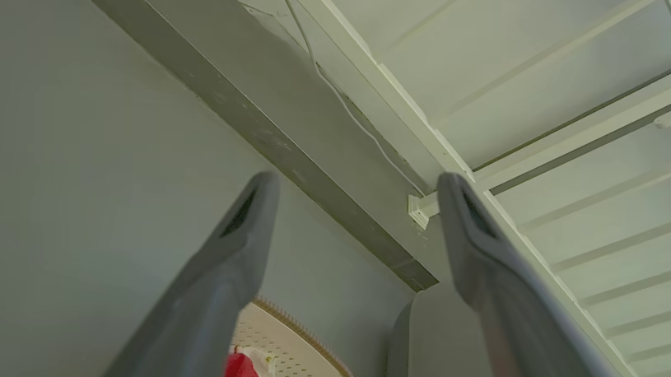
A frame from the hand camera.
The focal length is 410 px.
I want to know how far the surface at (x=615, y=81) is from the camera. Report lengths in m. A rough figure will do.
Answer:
around 0.92 m
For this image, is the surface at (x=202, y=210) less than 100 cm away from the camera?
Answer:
yes
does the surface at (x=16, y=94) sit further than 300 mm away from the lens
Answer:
yes
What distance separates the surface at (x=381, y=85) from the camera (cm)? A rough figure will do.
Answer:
around 79 cm
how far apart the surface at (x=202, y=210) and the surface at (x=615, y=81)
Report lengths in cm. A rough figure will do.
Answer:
around 97 cm
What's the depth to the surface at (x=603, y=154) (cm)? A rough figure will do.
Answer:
around 103 cm
